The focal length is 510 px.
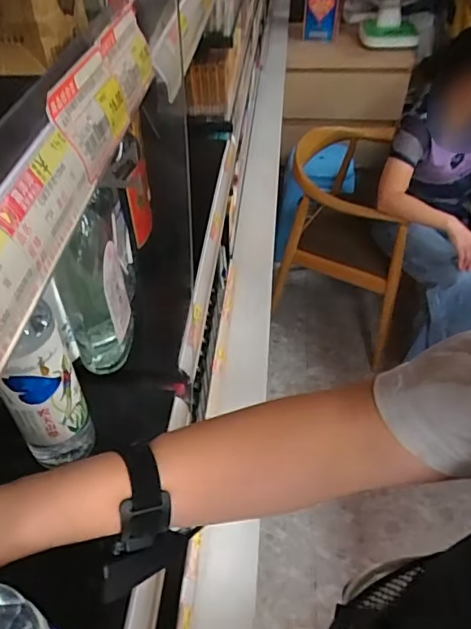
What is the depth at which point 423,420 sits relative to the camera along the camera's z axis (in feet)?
1.159

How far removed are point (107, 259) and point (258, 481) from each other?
0.883 ft

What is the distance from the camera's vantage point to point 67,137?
0.202 m

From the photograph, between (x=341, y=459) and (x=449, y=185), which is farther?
(x=449, y=185)

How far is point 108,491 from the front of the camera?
0.334 meters

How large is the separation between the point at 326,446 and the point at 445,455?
84 mm

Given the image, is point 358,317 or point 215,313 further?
point 358,317

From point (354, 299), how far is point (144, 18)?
1.571 metres

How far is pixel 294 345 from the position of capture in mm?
1941

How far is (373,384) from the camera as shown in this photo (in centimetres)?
40.7

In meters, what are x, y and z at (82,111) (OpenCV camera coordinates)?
(-0.067, -0.089, 0.218)

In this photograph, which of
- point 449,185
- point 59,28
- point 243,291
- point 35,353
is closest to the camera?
point 59,28

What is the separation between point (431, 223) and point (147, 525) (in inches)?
50.75

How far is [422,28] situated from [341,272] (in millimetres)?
872

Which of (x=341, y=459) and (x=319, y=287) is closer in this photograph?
(x=341, y=459)

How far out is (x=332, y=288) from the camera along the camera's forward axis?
80.25 inches

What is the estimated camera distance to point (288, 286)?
2159mm

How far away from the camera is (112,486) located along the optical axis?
1.104 feet

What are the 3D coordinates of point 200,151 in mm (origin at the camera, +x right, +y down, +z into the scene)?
(-64, -291, 906)

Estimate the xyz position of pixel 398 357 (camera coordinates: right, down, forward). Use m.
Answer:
(0.547, 0.144, 1.773)

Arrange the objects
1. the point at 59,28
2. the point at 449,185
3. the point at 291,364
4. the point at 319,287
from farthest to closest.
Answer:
the point at 319,287 → the point at 291,364 → the point at 449,185 → the point at 59,28

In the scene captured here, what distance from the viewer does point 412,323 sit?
1.761 m

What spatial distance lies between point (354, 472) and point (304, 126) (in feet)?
6.014
